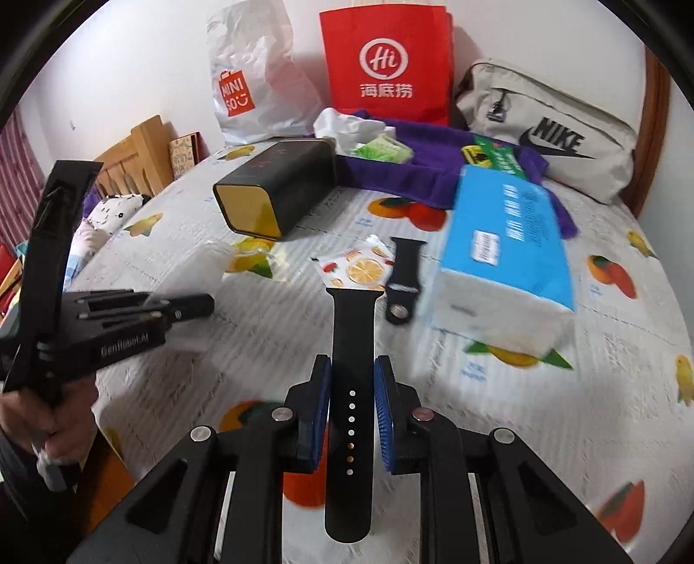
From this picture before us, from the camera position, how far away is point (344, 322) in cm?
13.3

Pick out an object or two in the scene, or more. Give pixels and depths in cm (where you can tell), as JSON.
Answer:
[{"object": "purple towel", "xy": [417, 161]}, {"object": "fruit-print sachet", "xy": [360, 269], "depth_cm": 21.4}, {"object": "blue tissue pack", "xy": [508, 243], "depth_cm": 13.9}, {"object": "black watch strap", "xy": [351, 347], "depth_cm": 12.4}, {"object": "green packet", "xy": [382, 150], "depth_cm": 29.5}]

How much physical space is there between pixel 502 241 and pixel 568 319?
0.062 m

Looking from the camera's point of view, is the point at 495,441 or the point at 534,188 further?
the point at 534,188

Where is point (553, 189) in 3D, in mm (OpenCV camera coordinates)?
(310, -164, 302)

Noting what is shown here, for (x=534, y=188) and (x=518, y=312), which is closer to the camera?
(x=518, y=312)

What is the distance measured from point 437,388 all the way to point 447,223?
0.170 metres

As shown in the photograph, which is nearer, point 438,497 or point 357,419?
point 438,497

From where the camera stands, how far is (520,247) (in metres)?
0.136

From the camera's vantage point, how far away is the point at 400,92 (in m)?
0.372

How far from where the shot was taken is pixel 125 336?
10.0 centimetres

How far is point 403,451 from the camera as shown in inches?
2.59

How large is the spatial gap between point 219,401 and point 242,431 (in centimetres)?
9.8

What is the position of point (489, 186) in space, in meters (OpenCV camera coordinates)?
(0.111, -0.088, 0.184)

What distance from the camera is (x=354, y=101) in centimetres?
41.6

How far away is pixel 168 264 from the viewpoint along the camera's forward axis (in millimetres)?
245

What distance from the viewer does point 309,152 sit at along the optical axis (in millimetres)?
244

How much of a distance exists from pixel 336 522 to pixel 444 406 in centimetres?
8.9
